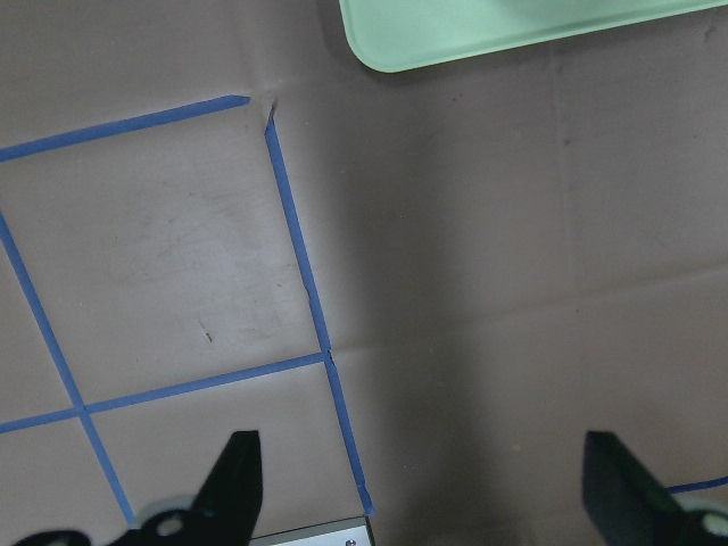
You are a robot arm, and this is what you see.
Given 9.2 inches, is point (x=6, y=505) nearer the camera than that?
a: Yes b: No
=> b
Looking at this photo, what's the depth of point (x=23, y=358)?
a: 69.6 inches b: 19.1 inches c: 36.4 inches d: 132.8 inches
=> b
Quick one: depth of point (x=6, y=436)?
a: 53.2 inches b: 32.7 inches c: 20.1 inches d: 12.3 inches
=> c
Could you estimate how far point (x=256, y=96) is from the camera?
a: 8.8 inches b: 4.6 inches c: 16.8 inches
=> c
